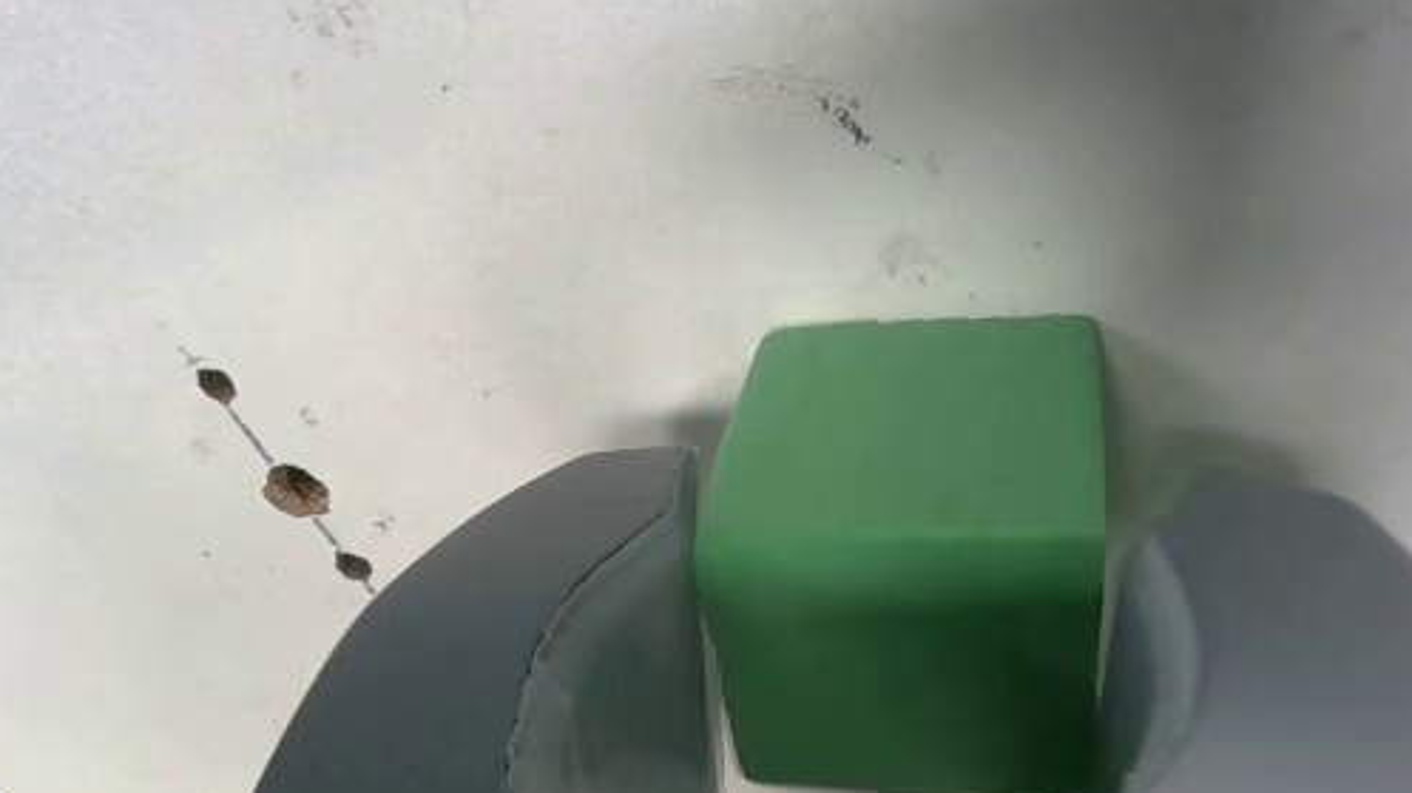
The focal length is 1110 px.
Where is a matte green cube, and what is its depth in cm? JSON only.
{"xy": [902, 524], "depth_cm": 10.3}
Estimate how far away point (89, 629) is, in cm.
21.5
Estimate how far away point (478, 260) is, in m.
0.140
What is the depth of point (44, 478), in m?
0.188
